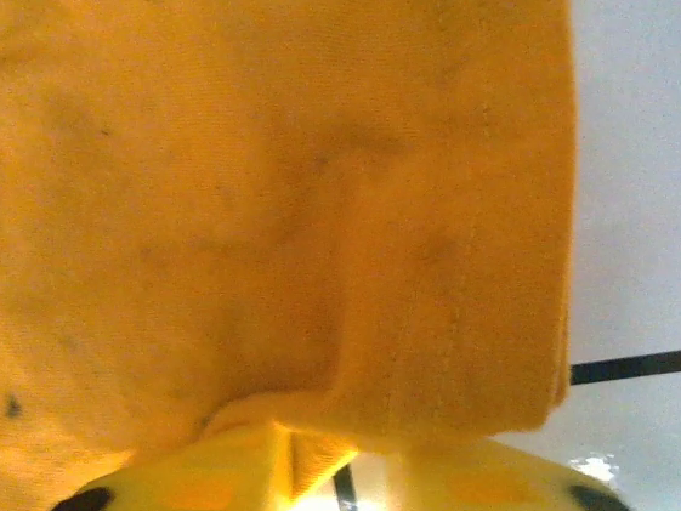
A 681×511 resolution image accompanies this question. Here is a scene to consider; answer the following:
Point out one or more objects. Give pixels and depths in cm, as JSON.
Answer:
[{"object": "mustard t-shirt", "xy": [244, 185], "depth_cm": 9.3}]

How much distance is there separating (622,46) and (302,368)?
3.19 inches

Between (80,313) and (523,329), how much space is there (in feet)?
0.29

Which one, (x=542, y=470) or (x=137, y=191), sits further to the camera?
(x=137, y=191)

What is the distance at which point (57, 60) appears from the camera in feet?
0.30

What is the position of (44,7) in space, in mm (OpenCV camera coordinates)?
(-58, -48, 91)

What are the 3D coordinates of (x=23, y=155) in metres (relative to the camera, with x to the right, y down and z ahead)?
(-0.064, -0.020, 0.095)

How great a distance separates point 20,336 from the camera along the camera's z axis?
99 millimetres

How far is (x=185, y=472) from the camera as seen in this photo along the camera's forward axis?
69mm

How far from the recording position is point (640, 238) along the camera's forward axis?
8.6 centimetres

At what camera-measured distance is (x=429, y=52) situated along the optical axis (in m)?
0.09

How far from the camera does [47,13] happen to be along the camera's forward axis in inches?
3.60

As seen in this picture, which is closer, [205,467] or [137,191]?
[205,467]

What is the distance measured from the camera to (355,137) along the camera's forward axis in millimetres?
90

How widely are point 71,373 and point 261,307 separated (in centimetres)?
4.4

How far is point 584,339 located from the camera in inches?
3.51

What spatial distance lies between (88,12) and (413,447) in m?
0.10

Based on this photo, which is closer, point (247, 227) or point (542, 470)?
point (542, 470)
